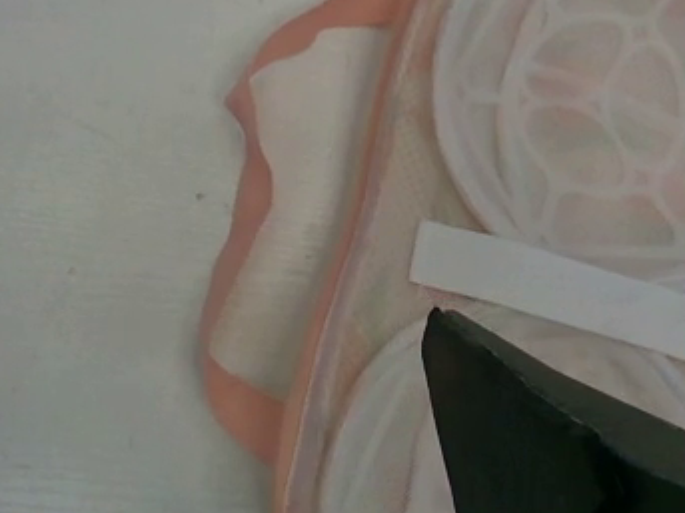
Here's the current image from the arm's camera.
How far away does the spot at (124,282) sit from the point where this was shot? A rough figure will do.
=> 29 centimeters
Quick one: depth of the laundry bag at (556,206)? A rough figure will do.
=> 29 centimeters
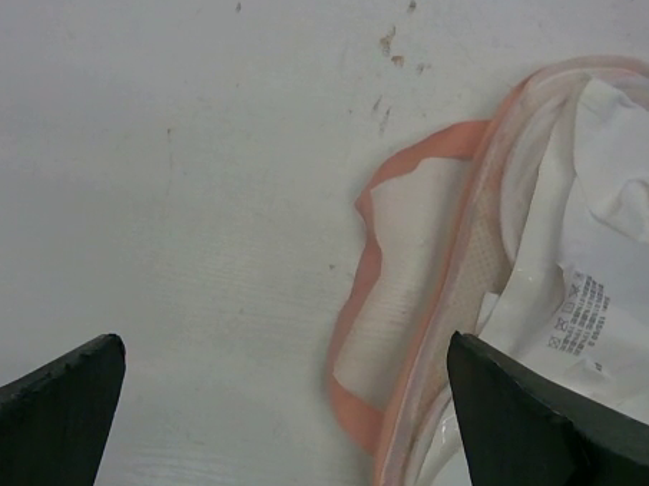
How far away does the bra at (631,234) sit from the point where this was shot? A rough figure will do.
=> 28 centimeters
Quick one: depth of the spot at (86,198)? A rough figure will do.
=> 32 centimeters
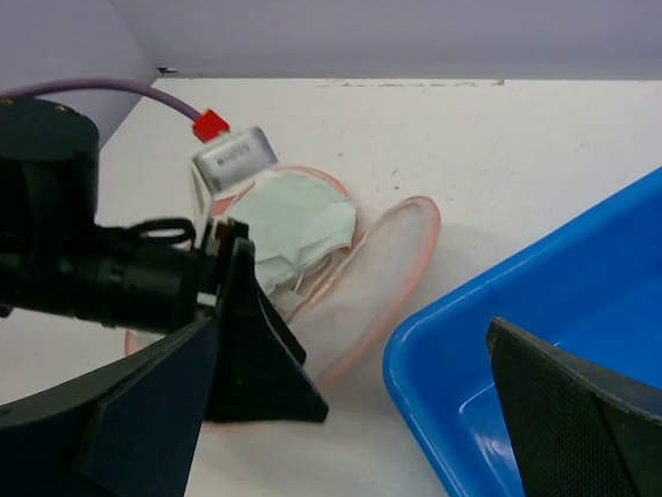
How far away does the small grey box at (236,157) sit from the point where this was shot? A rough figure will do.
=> 26 centimeters
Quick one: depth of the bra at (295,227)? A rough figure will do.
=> 52 centimeters
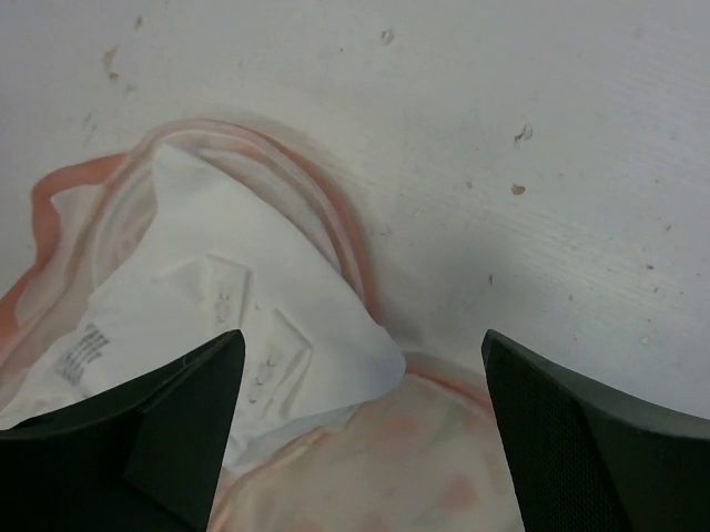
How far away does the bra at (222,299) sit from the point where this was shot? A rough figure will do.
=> 23 centimeters
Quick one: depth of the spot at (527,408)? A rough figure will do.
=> 10 centimeters
